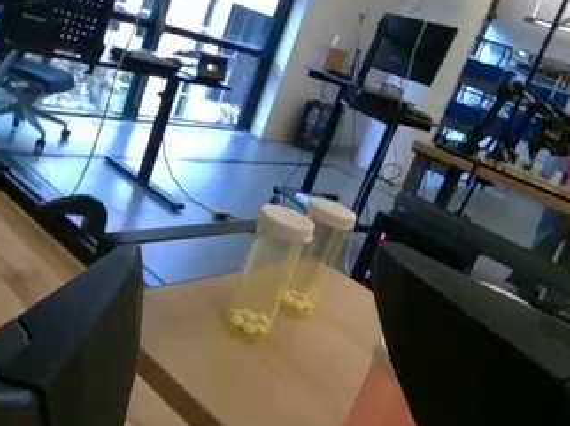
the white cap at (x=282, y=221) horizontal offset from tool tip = Right 0.8 inches
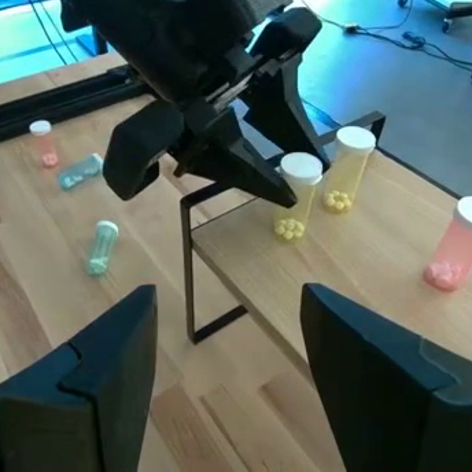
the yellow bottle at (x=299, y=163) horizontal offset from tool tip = Right 2.2 inches
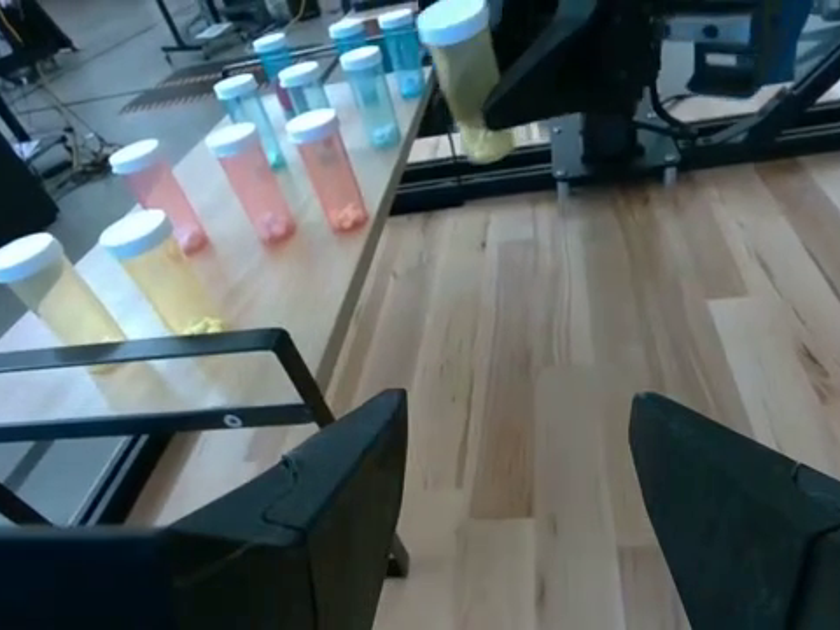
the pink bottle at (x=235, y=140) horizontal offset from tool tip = Left 5.2 inches
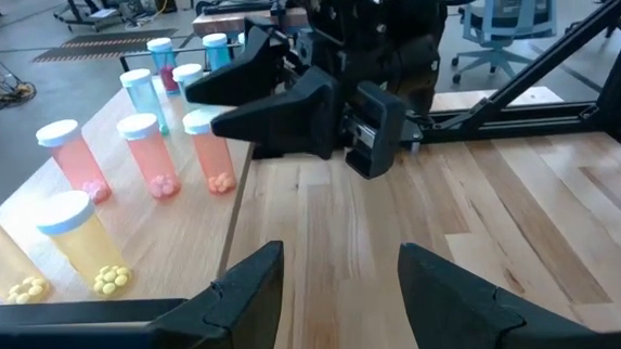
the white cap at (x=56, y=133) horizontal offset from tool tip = Left 7.4 inches
